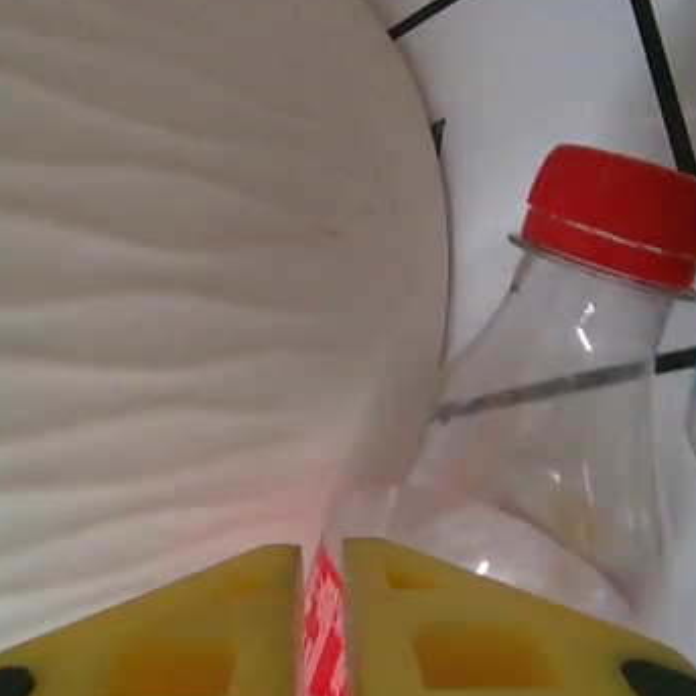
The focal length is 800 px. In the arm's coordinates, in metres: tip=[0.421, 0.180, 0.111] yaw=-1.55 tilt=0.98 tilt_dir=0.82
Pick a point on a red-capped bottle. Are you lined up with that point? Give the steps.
Red-capped bottle: pixel (571, 402)
Going straight down, the gripper lands at: (673, 506)
Gap right in the picture ≈ -0.018 m
Gap up in the picture ≈ 0.020 m
Picture right, in the arm's axes = (cos(yaw), sin(yaw)) = (cos(-1.55), sin(-1.55)) = (0.021, -1.000)
Picture up, in the arm's axes = (-sin(yaw), cos(yaw)) = (1.000, 0.021)
Move = gap right · picture right + gap up · picture up = -0.018 · (0.021, -1.000) + 0.020 · (1.000, 0.021) = (0.020, 0.018) m
Goal = tip + move = (0.421, 0.180) + (0.020, 0.018) = (0.441, 0.198) m
Length of the move = √(0.020² + 0.018²) = 0.027 m
Lined up (within 0.02 m)? 0.027 ≥ 0.02, so no
